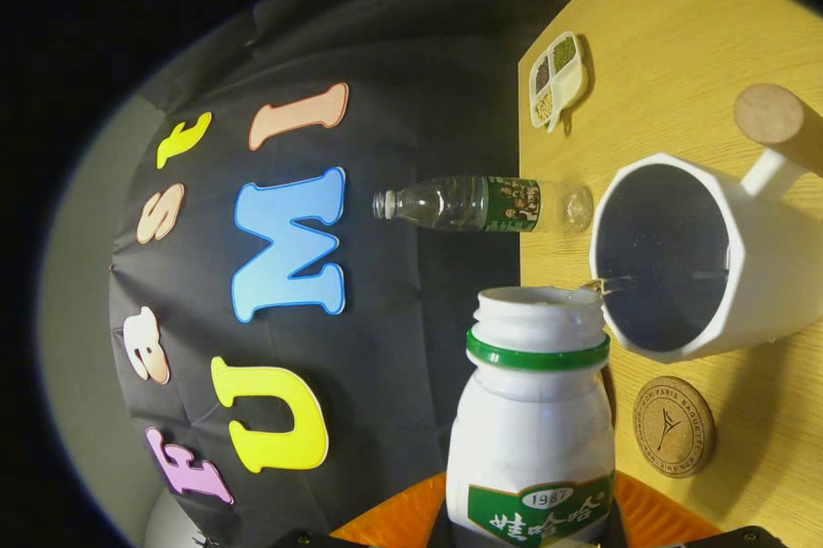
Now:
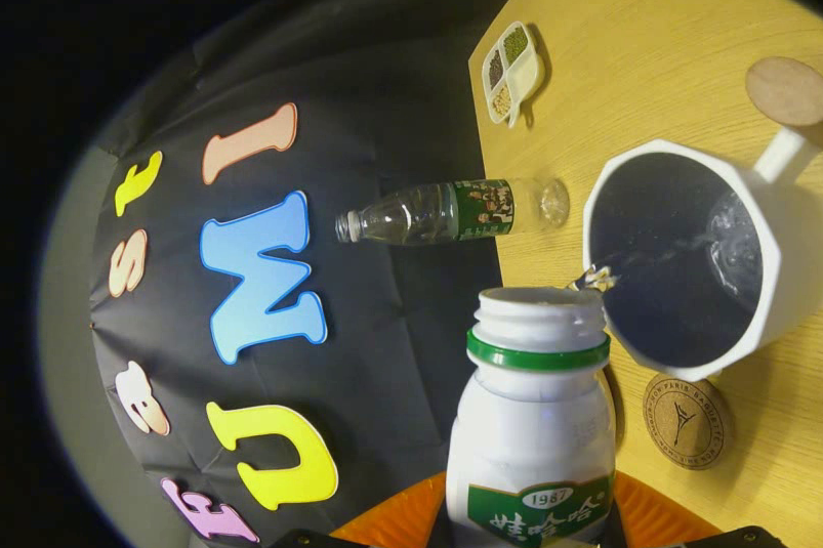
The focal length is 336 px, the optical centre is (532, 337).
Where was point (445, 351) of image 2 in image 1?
[452, 341]
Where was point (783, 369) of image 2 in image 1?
[764, 383]
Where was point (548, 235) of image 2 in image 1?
[569, 238]
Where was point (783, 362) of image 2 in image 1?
[765, 376]
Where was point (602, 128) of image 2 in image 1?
[633, 142]
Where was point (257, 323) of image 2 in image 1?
[278, 286]
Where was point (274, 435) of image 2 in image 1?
[272, 398]
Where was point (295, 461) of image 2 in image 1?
[289, 426]
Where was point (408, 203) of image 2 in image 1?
[443, 190]
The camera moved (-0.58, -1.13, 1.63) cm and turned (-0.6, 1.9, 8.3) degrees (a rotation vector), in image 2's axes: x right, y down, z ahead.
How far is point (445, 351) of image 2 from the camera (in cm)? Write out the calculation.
Same point in image 1: (452, 341)
Lens distortion: small
With the camera's turn undone = (452, 341) rotated by (0.6, -1.9, -8.3) degrees = (441, 350)
Disparity in x = 441 - 445 = -4 px, too small to triangulate
Depth ~ 62.1 cm
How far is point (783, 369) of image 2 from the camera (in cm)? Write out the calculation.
Same point in image 1: (764, 383)
Lens distortion: too large to triangulate
Depth ~ 15.5 cm
